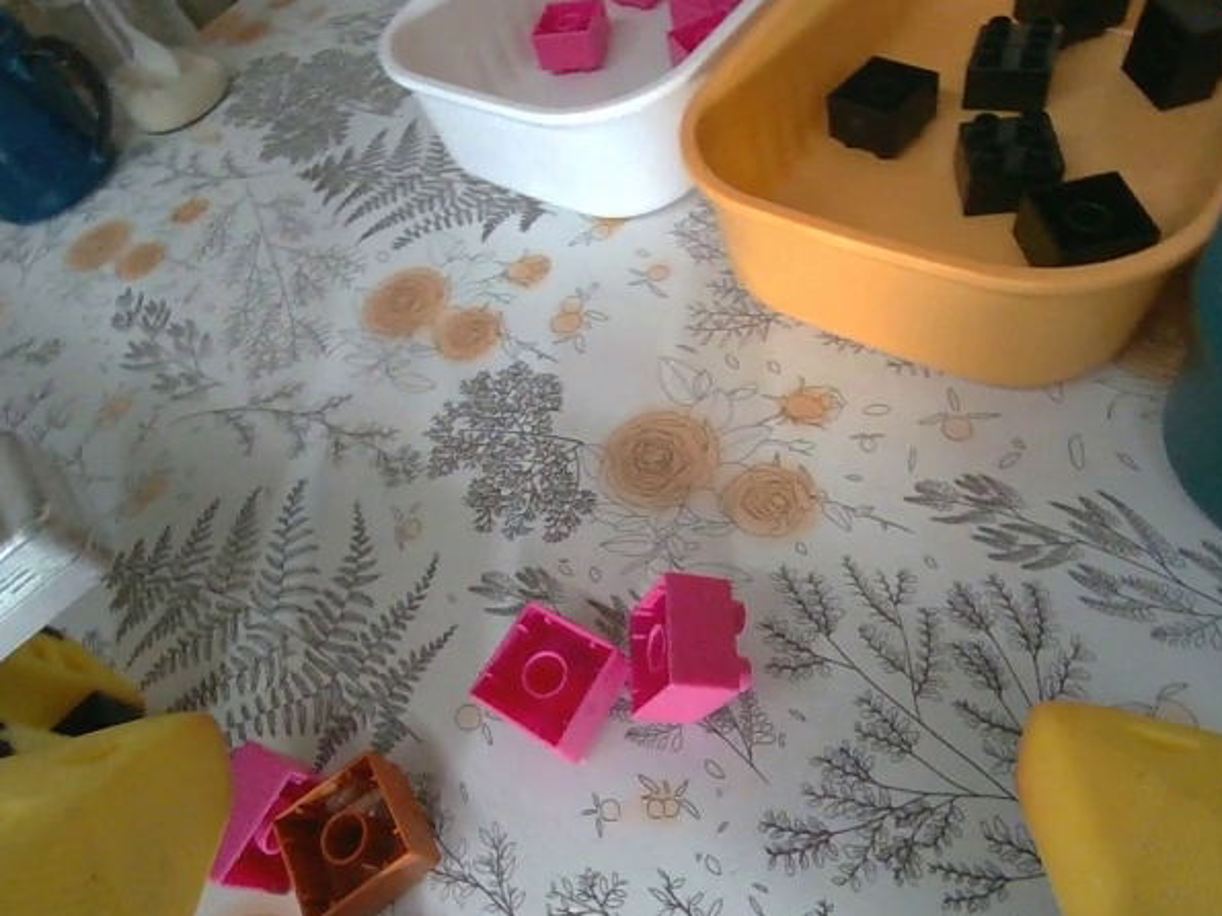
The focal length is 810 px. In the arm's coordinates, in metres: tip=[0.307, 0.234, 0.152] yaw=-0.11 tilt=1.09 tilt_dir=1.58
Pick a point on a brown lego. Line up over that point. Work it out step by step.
Brown lego: pixel (354, 838)
Where the gripper would land: (743, 896)
Error right in the image ≈ -0.101 m
Error up in the image ≈ 0.016 m
Image right, in the arm's axes = (cos(yaw), sin(yaw)) = (cos(-0.11), sin(-0.11)) = (0.994, -0.110)
Image up, in the arm's axes = (-sin(yaw), cos(yaw)) = (0.110, 0.994)
Move = error right * image right + error up * image up = -0.101 * (0.994, -0.110) + 0.016 * (0.110, 0.994) = (-0.099, 0.027) m
New position = tip + move = (0.307, 0.234) + (-0.099, 0.027) = (0.208, 0.261) m
Length of the move = sqrt((-0.099)^2 + 0.027^2) = 0.103 m
Lined up to begin with (within 0.02 m)? 0.103 >= 0.02, so no
